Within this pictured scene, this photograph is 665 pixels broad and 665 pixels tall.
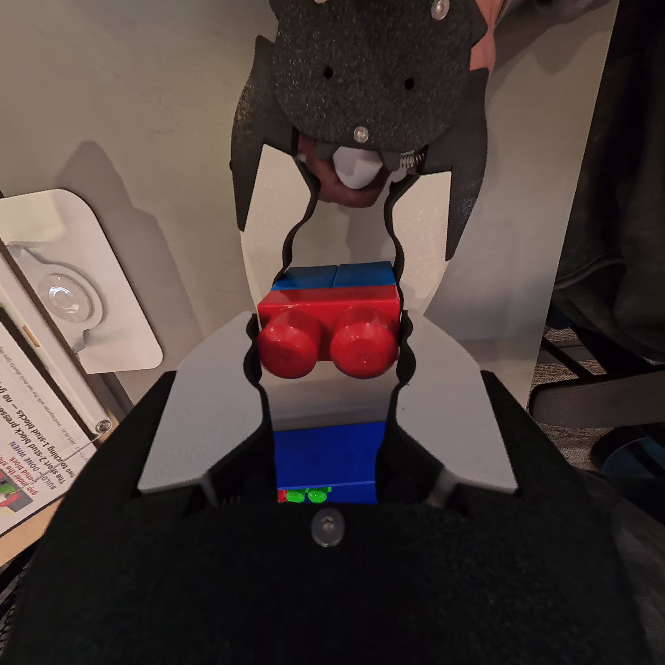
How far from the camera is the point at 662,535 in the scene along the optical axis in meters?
0.147

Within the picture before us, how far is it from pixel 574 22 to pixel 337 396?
0.416m

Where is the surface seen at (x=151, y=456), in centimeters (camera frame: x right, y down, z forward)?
(-4.2, 2.8, 6.4)

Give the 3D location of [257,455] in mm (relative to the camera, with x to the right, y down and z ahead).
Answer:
(-19, 31, 70)

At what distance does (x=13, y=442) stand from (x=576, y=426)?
644 mm

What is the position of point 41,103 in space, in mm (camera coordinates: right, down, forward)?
(-269, -212, 258)

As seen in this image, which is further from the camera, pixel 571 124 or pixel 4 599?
pixel 4 599

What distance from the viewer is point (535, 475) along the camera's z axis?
60 millimetres

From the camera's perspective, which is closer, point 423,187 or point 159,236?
point 423,187

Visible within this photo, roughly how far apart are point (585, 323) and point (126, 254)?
639 mm

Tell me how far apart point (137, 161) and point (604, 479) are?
48.2 cm

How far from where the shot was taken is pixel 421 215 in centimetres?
13.0

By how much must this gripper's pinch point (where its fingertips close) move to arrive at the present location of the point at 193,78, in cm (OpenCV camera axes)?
(-12.0, -21.1, 9.9)

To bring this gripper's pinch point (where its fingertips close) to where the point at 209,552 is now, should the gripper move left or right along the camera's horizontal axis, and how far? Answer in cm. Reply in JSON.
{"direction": "left", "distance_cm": 1.9}

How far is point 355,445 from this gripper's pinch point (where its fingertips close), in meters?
0.288

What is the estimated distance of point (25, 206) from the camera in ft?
0.978

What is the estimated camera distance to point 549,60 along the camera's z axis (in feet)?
0.729

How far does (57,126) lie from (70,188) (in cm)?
5.3

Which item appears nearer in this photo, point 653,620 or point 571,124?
point 653,620

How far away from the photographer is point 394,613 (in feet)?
0.131

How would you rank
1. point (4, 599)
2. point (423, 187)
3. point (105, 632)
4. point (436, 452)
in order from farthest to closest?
point (4, 599) > point (423, 187) > point (436, 452) > point (105, 632)

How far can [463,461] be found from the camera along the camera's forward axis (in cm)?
6.3

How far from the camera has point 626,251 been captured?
0.307m

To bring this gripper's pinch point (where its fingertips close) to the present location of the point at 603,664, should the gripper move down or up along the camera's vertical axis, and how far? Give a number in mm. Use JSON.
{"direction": "down", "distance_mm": 53}

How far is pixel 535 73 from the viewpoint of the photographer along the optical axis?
22.6cm

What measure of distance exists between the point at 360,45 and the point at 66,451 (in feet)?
1.190

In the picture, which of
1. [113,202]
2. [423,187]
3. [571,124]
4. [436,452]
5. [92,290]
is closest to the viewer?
[436,452]
